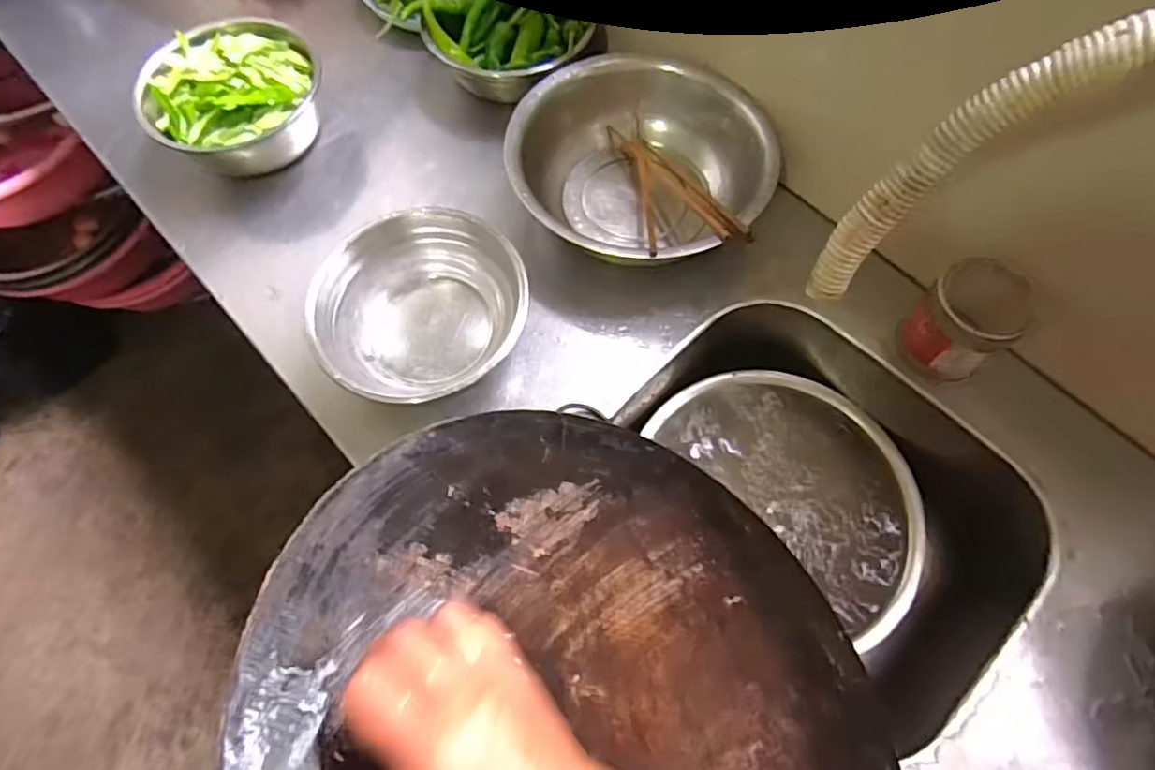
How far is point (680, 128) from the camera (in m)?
0.60
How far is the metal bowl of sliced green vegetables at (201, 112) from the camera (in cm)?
69.4
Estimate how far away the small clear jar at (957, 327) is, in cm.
56.1
